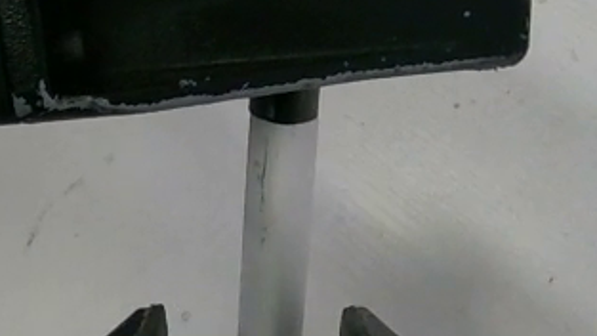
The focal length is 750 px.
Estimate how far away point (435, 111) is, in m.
0.313
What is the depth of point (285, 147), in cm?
12.3
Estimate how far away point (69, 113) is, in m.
0.102
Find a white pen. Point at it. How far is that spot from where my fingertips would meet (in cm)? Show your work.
Where the fingertips would meet: pixel (250, 299), depth ≈ 14.9 cm
White pen: pixel (283, 153), depth ≈ 12.3 cm
Forward = object depth - fingertip depth = 12.3 - 14.9 = -2.6 cm
Right of the fingertips ≈ 0.6 cm
Down from the fingertips ≈ -2.7 cm
Distance = √(forward² + right² + down²) = √((-2.6)² + 0.6² + (-2.7)²) = 3.8 cm
